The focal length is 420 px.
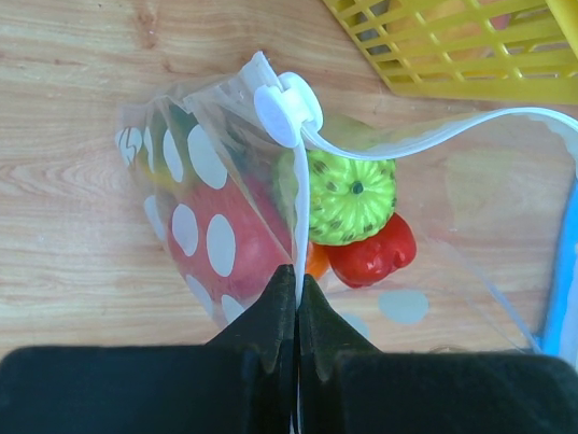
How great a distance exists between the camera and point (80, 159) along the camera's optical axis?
1.056 feet

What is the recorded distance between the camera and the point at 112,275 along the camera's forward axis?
13.40 inches

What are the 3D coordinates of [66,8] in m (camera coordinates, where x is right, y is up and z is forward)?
(-0.159, 0.149, 0.305)

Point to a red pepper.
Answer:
[375,253]

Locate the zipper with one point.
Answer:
(453, 130)

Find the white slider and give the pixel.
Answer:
[286,112]

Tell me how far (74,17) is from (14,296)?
0.700 feet

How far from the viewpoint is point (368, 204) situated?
220 mm

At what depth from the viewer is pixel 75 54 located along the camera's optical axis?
1.020 feet

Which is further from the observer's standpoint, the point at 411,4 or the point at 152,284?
the point at 152,284

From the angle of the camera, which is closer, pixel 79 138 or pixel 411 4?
pixel 411 4

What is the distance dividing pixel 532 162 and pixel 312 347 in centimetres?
44.6

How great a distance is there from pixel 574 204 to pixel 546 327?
0.144 metres

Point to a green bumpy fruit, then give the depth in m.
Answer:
(351, 195), 0.217 m

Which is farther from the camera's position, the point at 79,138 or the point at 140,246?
the point at 140,246

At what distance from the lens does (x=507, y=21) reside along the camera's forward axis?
0.670 feet

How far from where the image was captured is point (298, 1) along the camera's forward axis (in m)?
0.348

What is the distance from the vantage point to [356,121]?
0.370 m

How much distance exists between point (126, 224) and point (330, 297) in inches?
7.61

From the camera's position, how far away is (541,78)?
0.210m

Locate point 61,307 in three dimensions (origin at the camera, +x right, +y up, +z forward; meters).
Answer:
(-0.180, -0.072, 0.334)
